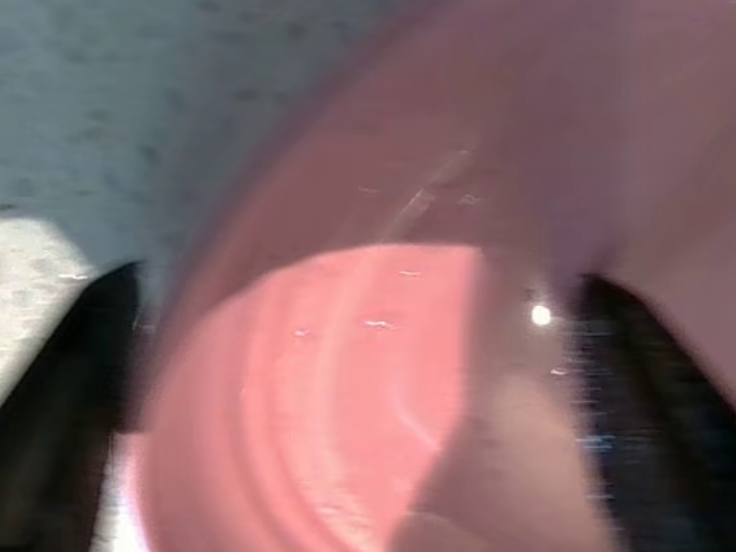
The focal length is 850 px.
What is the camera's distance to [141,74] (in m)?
0.10

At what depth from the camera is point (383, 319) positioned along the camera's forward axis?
124 mm

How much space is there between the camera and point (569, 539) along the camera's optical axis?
16.5 centimetres

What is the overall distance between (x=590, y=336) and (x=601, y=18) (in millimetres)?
44

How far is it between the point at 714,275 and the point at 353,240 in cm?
5.4

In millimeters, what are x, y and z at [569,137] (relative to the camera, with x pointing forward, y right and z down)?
(110, 24, -17)

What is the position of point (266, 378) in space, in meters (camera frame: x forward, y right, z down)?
(0.123, -0.015, 0.015)

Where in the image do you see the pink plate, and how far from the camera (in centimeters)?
(349, 451), 13.9 centimeters

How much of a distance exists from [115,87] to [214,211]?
21mm

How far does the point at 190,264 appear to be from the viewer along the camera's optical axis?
0.11 m

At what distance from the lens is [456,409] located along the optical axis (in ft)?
0.46

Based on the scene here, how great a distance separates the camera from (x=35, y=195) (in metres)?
0.11

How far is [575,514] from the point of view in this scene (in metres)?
0.16

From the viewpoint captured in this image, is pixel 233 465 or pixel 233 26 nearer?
pixel 233 26

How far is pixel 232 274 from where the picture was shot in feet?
0.37

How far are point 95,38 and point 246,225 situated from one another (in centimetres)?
2.9
